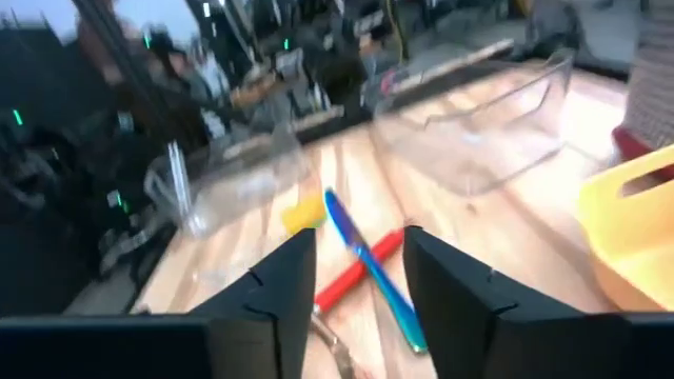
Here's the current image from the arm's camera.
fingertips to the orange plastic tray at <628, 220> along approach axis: 11.2 centimeters
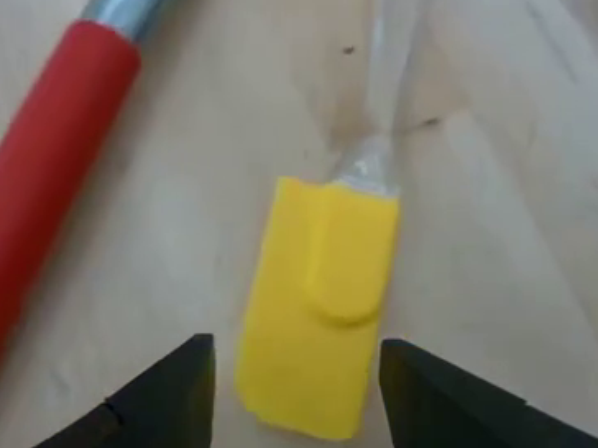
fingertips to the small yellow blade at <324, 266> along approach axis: 2.6 centimeters
